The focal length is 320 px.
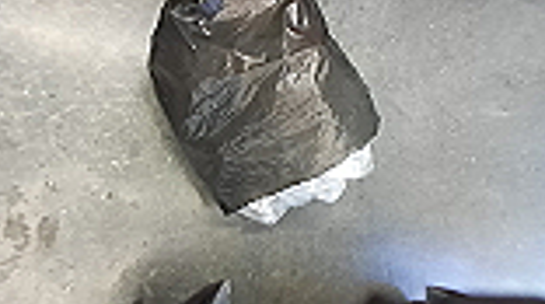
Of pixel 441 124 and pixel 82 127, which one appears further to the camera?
pixel 441 124

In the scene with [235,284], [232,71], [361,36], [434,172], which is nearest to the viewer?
[232,71]

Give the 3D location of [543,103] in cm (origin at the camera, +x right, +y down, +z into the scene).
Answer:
(90.3, -16.3, 105.6)

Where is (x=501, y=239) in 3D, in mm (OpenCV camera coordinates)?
(680, 260, 939)

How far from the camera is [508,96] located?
975mm

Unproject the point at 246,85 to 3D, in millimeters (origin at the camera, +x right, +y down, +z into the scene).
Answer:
(-34, -86, 409)

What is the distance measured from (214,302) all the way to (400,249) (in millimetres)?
769

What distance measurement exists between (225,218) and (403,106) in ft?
1.68

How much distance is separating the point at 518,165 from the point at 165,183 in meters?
1.05

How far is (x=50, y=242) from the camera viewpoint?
0.48m

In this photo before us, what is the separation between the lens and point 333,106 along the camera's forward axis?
1.379 ft

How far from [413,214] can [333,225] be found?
0.25 m

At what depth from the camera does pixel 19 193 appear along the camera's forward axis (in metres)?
0.46

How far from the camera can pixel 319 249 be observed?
0.66 metres

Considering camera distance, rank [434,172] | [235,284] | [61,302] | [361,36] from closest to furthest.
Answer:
[61,302] < [235,284] < [361,36] < [434,172]

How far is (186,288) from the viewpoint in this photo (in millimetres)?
550

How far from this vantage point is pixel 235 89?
1.349 feet

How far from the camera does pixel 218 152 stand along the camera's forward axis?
1.465 ft

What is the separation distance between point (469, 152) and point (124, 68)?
34.99 inches

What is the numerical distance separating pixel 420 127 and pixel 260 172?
54.5 centimetres

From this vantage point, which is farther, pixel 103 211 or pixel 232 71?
pixel 103 211

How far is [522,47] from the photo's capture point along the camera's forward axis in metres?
1.01

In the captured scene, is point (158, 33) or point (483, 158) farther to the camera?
point (483, 158)
